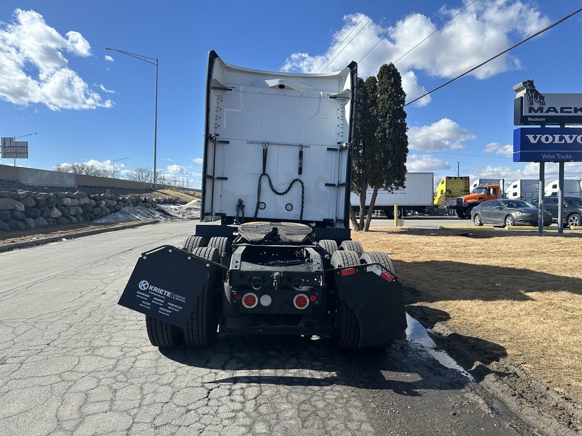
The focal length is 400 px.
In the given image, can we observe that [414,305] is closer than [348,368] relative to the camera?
No

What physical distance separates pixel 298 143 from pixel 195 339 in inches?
145

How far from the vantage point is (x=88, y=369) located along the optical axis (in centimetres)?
368

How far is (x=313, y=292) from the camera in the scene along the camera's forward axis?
3768mm

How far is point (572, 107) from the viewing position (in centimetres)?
1514

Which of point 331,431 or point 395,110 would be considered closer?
point 331,431

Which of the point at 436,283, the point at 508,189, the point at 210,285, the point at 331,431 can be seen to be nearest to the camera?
the point at 331,431

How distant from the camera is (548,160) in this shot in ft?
49.2

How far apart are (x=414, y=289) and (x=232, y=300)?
415 cm

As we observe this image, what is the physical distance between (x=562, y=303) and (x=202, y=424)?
525cm

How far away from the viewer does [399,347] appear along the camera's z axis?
4492mm

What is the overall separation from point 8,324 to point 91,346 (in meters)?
1.56

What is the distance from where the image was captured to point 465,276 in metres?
7.68

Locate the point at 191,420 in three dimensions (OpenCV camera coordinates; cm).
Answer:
(-71, 144, 286)

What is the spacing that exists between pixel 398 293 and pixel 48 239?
14.9 metres

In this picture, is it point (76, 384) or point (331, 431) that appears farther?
point (76, 384)

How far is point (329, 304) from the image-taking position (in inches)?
163

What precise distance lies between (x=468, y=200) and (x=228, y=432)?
3299cm

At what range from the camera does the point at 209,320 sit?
4090 mm

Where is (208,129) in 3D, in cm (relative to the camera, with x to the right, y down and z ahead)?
(-129, -138, 624)

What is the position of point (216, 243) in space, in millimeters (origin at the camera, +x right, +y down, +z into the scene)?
(-944, 327, 5066)

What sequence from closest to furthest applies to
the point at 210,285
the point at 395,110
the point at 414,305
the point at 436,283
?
1. the point at 210,285
2. the point at 414,305
3. the point at 436,283
4. the point at 395,110

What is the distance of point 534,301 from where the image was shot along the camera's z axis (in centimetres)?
575
